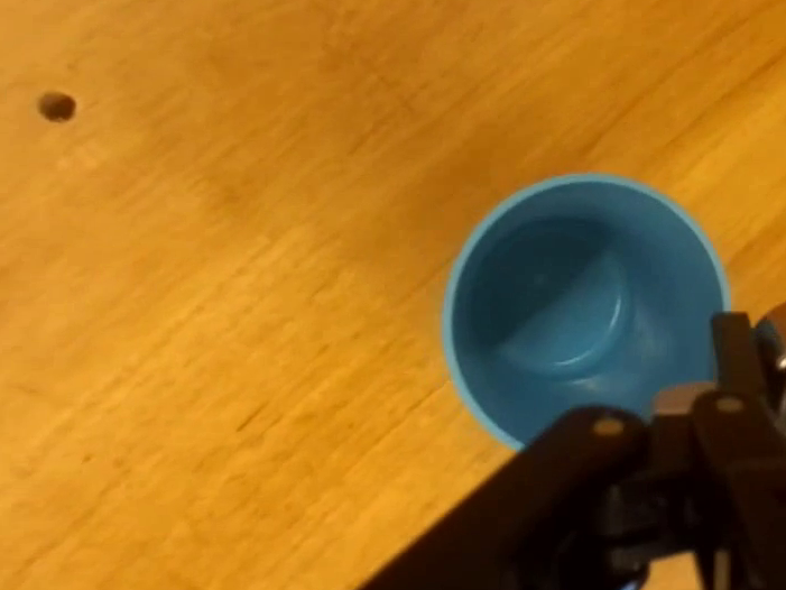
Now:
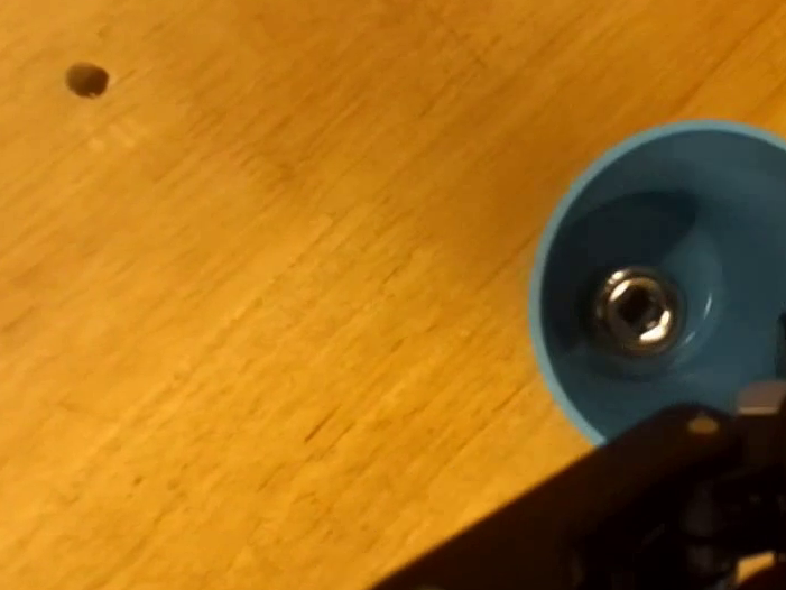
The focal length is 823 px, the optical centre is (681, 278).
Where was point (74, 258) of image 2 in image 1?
[38, 262]
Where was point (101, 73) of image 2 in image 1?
[69, 101]
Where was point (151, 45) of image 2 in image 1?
[116, 80]
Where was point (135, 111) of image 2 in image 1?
[98, 136]
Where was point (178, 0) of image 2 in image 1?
[142, 42]
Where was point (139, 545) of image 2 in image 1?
[84, 513]
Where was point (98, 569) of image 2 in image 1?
[46, 532]
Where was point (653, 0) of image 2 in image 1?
[565, 59]
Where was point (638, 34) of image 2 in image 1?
[550, 88]
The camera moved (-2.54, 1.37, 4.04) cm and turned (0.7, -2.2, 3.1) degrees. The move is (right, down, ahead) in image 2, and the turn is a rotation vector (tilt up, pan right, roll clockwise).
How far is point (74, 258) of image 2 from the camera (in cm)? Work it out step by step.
In image 1: (38, 262)
Lens distortion: small
With the camera's turn undone = (38, 262) rotated by (-0.7, 2.2, -3.1) degrees = (88, 305)
Parallax in y = 305 − 258 = 47 px
Pixels from centre = 305 − 278 = 27 px
Depth = (focal length × move down − pixels from centre × move ahead) ÷ parallax = (823 × 1.37 − 27 × 4.04) ÷ 47 = (1127.51 − 109.08) ÷ 47 = 1018.43 ÷ 47 = 21.7 cm
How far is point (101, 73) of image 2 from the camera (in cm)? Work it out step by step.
In image 1: (69, 101)
Lens distortion: small
With the camera's turn undone = (69, 101) rotated by (-0.7, 2.2, -3.1) degrees = (110, 148)
Parallax in y = 148 − 73 = 75 px
Pixels from centre = 148 − 278 = -130 px
Depth = (focal length × move down − pixels from centre × move ahead) ÷ parallax = (823 × 1.37 − (-130) × 4.04) ÷ 75 = (1127.51 − (-525.2)) ÷ 75 = 1652.71 ÷ 75 = 22.0 cm
